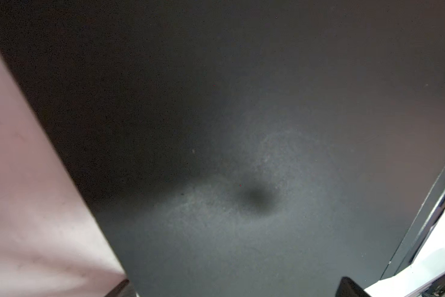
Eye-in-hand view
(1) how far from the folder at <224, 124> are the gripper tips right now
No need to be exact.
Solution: The gap between the jaw tips and the folder at <224, 124> is about 0.07 meters.
